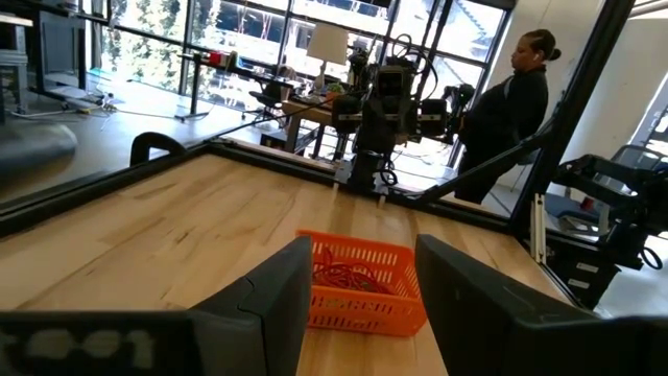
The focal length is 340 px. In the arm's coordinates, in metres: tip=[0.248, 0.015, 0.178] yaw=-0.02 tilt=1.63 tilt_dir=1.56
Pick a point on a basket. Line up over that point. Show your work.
Basket: pixel (347, 309)
Where the gripper would land: below the image
Error right in the image ~ 0.038 m
Error up in the image ~ 0.185 m
Image right, in the arm's axes = (cos(yaw), sin(yaw)) = (cos(-0.02), sin(-0.02)) = (1.000, -0.020)
Image up, in the arm's axes = (-sin(yaw), cos(yaw)) = (0.020, 1.000)
Move = error right * image right + error up * image up = 0.038 * (1.000, -0.020) + 0.185 * (0.020, 1.000) = (0.042, 0.184) m
Goal = tip + move = (0.248, 0.015) + (0.042, 0.184) = (0.290, 0.199) m
Distance to move = sqrt(0.042**2 + 0.184**2) = 0.189 m
Lined up before moving (within 0.02 m)? 0.189 >= 0.02, so no
